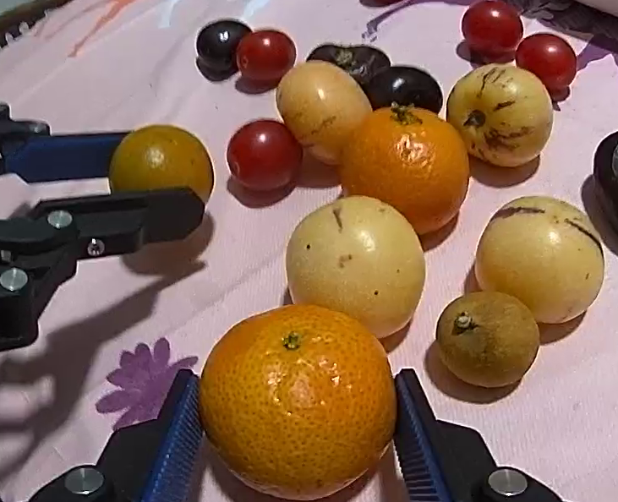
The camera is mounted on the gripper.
**Question:** depth of pixel column 380, row 242
A: 6.8 cm B: 4.8 cm C: 9.7 cm D: 13.9 cm
**Answer:** D

**Question:** depth of pixel column 101, row 324
A: 2.1 cm B: 4.3 cm C: 8.7 cm D: 17.6 cm
**Answer:** D

**Question:** depth of pixel column 295, row 248
A: 22.3 cm B: 6.7 cm C: 14.9 cm D: 10.0 cm
**Answer:** C

**Question:** depth of pixel column 104, row 290
A: 18.7 cm B: 28.5 cm
**Answer:** A

**Question:** depth of pixel column 384, row 294
A: 13.8 cm B: 6.4 cm C: 29.8 cm
**Answer:** A

**Question:** depth of pixel column 418, row 395
A: 10.6 cm B: 22.6 cm
**Answer:** A

